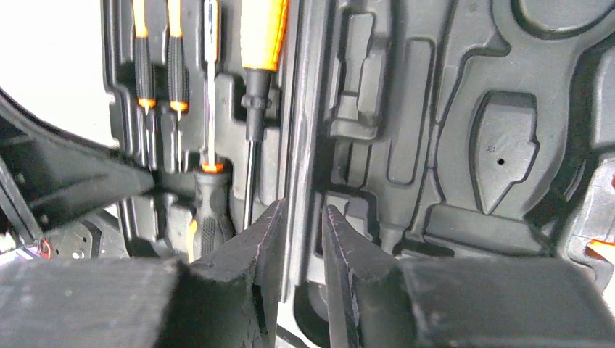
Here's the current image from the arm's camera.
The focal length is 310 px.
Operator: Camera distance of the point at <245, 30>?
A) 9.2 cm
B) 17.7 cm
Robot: B)
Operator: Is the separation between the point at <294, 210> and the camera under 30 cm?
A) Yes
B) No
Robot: A)
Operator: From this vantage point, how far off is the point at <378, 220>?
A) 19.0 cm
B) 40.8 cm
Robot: A)
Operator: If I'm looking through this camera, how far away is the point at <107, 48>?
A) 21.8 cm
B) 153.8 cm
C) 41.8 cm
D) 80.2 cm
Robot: A)
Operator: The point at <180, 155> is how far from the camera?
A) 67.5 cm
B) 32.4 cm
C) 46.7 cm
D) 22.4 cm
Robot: D)
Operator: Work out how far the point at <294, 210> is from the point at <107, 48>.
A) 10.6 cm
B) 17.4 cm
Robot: B)
